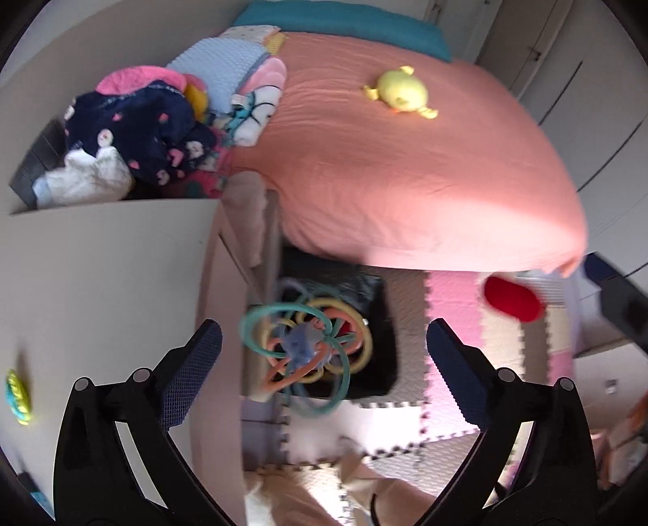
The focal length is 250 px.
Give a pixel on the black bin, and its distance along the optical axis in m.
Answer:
(378,308), 0.747 m

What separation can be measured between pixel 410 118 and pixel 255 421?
3.888 feet

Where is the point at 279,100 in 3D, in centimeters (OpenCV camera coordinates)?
(-14.3, -49.2, 64.2)

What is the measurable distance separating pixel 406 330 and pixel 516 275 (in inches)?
29.83

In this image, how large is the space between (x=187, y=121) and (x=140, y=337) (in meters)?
0.354

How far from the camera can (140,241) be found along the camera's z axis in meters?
0.162

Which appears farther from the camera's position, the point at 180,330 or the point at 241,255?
the point at 241,255

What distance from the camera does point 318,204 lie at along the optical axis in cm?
62.0

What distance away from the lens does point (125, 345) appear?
131mm

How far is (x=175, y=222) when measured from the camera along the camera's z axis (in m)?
0.172

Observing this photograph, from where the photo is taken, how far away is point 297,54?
2.799 ft

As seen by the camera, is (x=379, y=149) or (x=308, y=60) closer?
(x=379, y=149)

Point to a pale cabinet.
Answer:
(121, 284)

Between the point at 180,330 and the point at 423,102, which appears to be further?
the point at 423,102

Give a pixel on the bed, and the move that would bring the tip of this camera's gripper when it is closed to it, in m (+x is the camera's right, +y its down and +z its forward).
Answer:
(404, 162), offset (0.214, -0.306, 0.491)

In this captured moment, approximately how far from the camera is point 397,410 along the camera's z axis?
0.782m

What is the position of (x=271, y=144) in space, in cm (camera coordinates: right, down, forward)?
(-13.8, -29.6, 57.5)

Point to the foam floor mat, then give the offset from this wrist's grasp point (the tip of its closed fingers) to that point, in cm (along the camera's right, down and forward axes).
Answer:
(454,292), offset (55.9, 10.0, 85.4)

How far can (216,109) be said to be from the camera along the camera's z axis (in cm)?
47.8

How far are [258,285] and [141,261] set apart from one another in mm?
317

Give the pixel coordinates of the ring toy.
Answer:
(308, 348)

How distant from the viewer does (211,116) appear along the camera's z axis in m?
0.489
